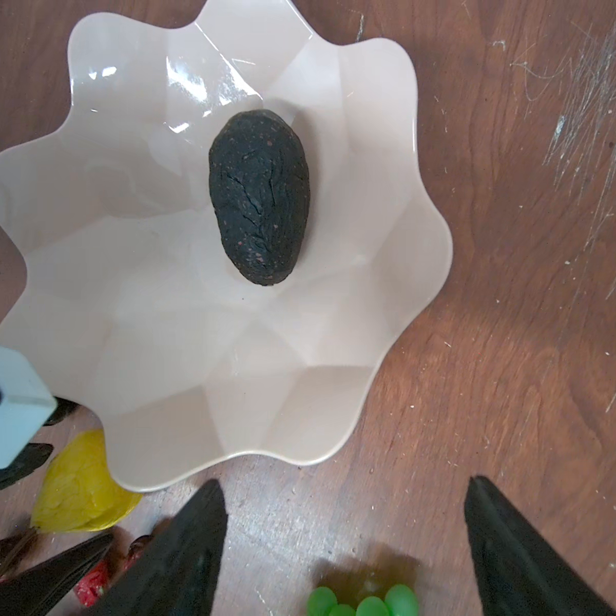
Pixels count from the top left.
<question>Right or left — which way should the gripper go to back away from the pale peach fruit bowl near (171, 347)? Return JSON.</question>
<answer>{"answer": "right"}</answer>
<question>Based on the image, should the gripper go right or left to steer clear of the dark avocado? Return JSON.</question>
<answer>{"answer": "right"}</answer>
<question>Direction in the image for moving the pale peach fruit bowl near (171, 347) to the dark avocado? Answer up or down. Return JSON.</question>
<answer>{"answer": "up"}</answer>
